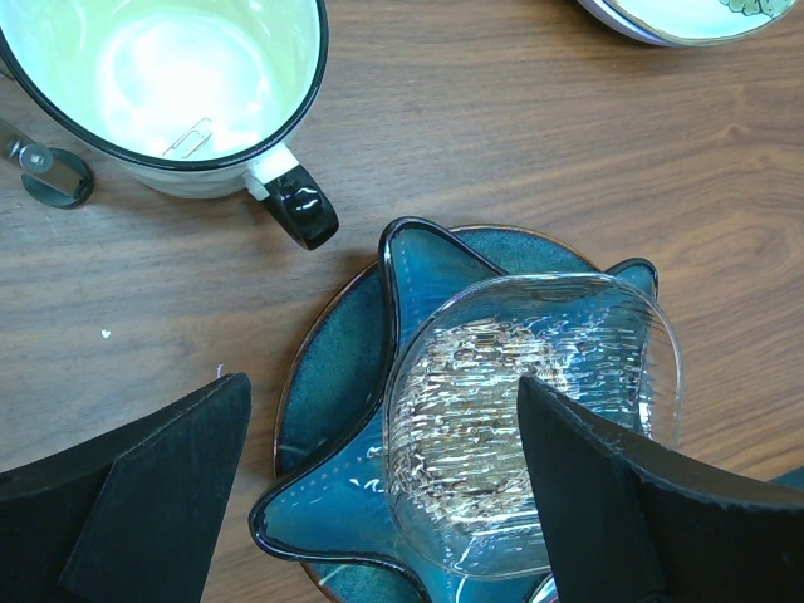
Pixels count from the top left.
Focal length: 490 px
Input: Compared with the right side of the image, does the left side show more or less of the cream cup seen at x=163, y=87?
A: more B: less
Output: A
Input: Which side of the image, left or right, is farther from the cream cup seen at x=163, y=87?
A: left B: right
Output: B
